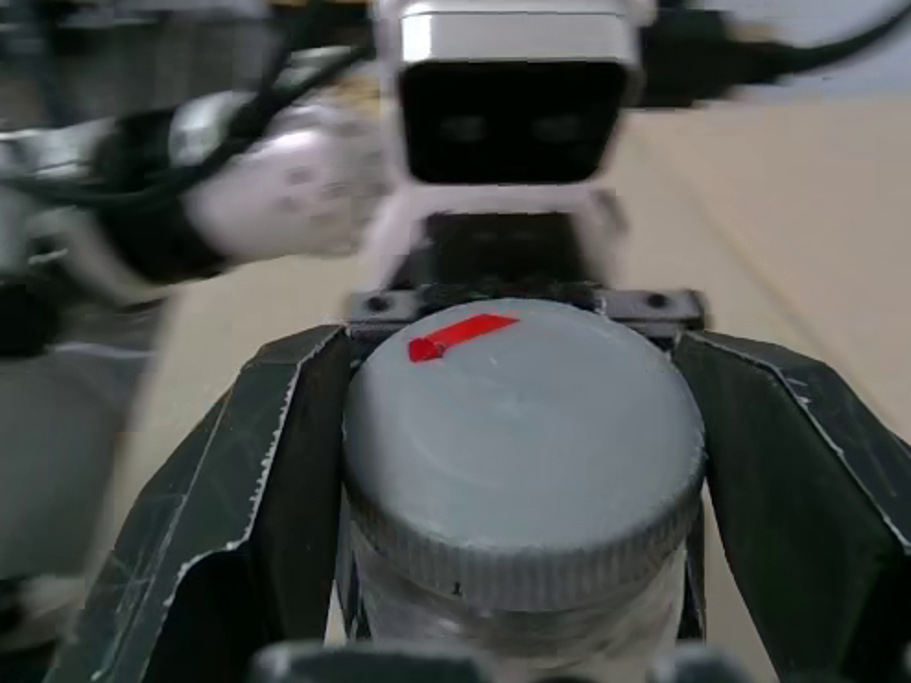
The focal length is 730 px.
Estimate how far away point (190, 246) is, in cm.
25.5
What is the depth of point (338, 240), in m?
0.25
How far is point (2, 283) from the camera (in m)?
0.24
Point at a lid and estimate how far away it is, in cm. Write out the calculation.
Pixel: (522, 453)
Edges: (345, 455), (703, 455)
Size in pixels = 703 - 345 = 358 px
Physical size ≈ 4.2 cm
Distance from the camera = focal length * physical size / size in pixels = 730 * 4.2 / 358 = 8.6 cm
